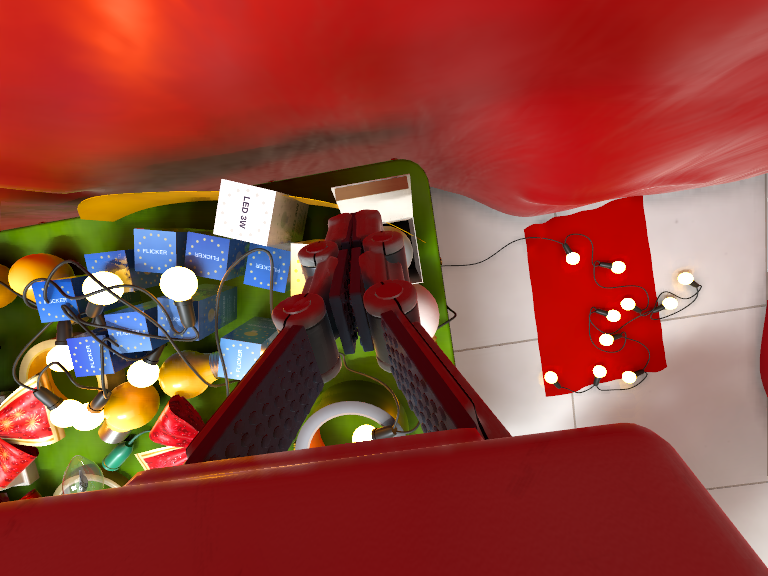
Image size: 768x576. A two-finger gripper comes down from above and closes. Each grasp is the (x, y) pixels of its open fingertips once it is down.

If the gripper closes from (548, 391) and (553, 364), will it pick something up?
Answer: Yes

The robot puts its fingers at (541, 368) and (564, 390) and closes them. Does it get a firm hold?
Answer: Yes

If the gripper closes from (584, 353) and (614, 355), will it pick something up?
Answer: No

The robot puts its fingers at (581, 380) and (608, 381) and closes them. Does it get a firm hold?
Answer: Yes

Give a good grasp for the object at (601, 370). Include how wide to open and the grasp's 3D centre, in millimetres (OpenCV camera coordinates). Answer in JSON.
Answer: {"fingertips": [[580, 370], [610, 374]], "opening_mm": 62, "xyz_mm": [444, 178, 791]}

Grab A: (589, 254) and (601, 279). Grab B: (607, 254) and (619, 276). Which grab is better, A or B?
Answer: B

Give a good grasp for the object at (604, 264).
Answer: [[604, 253], [616, 278]]

